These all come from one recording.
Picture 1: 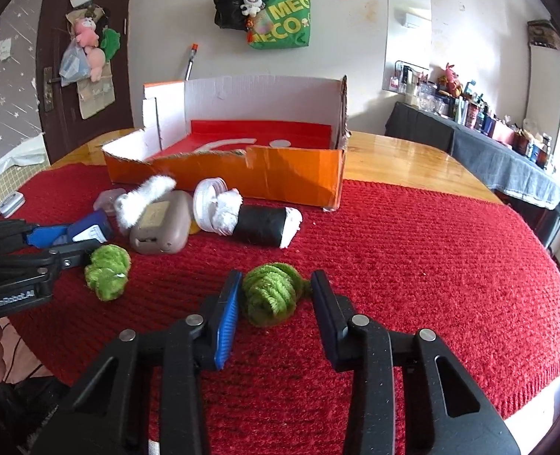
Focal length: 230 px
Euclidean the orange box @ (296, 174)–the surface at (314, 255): 2.4 in
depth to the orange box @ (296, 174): 6.7 in
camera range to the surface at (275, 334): 4.4 in
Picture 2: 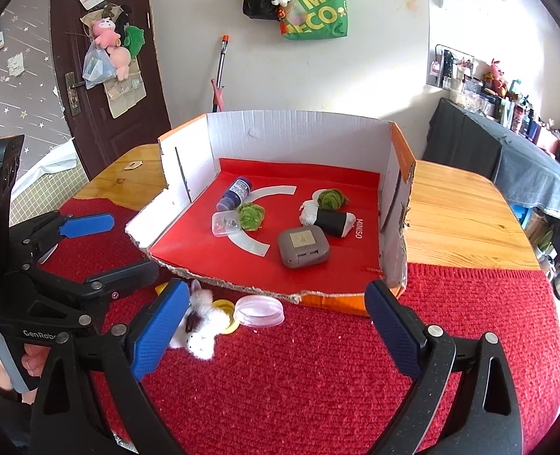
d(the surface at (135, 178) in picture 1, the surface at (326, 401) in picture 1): 10.0 in
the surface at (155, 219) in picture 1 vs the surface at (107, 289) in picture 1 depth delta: 1.5 in
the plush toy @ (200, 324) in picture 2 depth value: 6.6 in
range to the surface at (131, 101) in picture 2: 43.1 in
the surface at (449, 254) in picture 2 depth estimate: 9.1 in
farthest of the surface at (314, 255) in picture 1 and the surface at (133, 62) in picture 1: the surface at (133, 62) in picture 1
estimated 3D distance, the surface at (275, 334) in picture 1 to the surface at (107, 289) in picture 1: 4.0 in
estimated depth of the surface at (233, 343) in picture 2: 7.0 in
